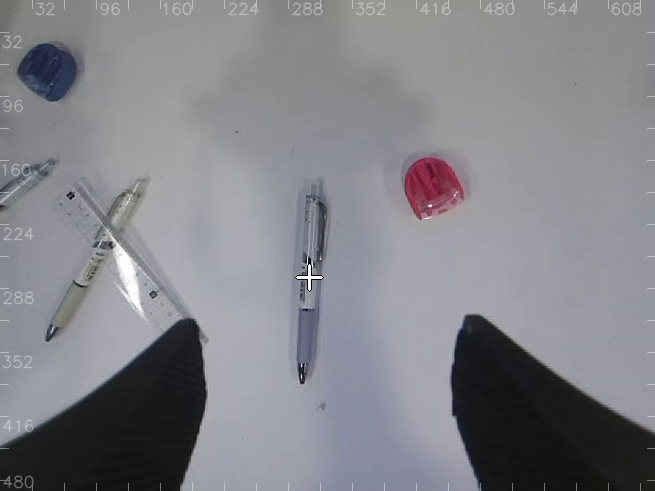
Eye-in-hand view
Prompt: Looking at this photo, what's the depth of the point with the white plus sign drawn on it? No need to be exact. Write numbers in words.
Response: Thirty-seven centimetres.

